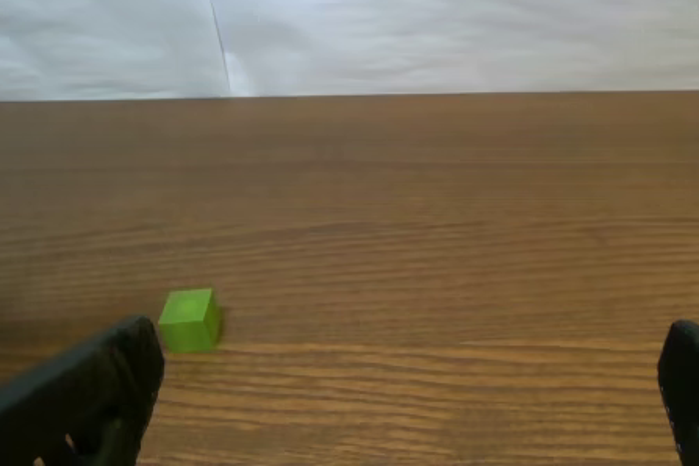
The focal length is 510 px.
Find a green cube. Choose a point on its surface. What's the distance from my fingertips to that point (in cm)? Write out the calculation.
Where the fingertips would meet: pixel (408, 347), depth ≈ 9.9 cm
Green cube: pixel (193, 315), depth ≈ 29.8 cm
Forward = object depth - fingertip depth = 29.8 - 9.9 = 19.9 cm
Right of the fingertips ≈ -12.5 cm
Down from the fingertips ≈ 4.2 cm
Distance = √(forward² + right² + down²) = √(19.9² + (-12.5)² + 4.2²) = 23.9 cm
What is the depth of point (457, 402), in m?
0.277
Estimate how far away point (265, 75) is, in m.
0.631
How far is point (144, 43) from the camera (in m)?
0.611
